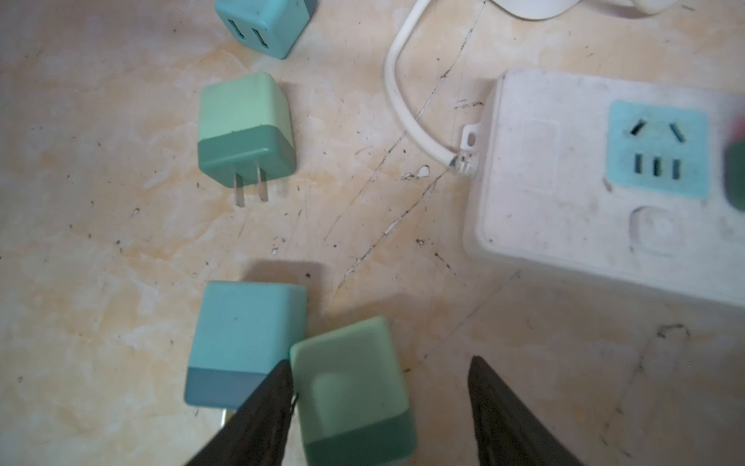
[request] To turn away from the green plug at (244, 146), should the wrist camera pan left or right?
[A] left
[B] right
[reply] B
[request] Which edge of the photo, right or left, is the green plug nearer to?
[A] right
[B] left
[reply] B
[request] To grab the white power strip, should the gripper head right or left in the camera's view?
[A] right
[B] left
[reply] A
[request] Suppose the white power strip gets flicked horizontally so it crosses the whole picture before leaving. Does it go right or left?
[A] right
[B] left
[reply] B
